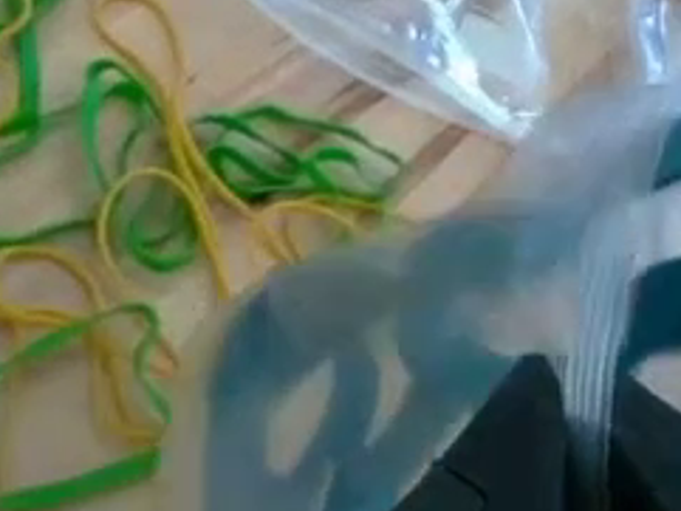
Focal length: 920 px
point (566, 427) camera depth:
8.2 cm
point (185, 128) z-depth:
31.3 cm
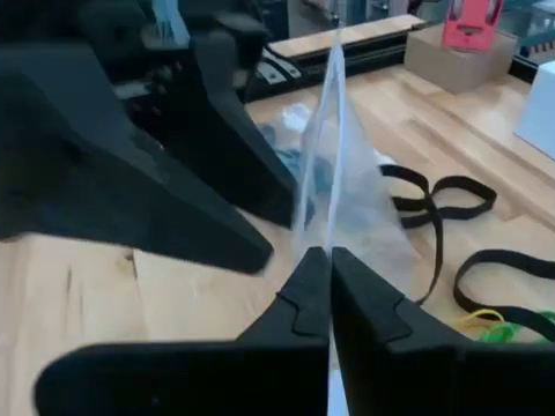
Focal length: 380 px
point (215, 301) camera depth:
29.4 cm
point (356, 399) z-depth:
7.9 cm
